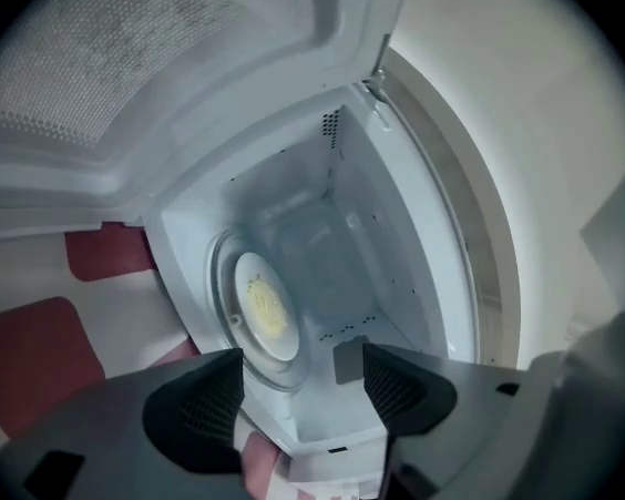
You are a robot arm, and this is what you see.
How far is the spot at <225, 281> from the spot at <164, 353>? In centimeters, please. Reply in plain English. About 9.3cm apart.
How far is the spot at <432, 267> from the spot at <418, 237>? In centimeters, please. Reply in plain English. About 2.3cm apart.
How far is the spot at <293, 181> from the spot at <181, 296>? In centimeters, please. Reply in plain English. About 19.1cm apart.
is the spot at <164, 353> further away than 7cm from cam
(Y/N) Y.
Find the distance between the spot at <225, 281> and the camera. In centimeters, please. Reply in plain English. Approximately 16.5cm.
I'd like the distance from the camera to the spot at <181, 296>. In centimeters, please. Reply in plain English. It's 11.9cm away.
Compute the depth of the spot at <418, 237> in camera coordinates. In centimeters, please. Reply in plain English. The depth is 10.4cm.
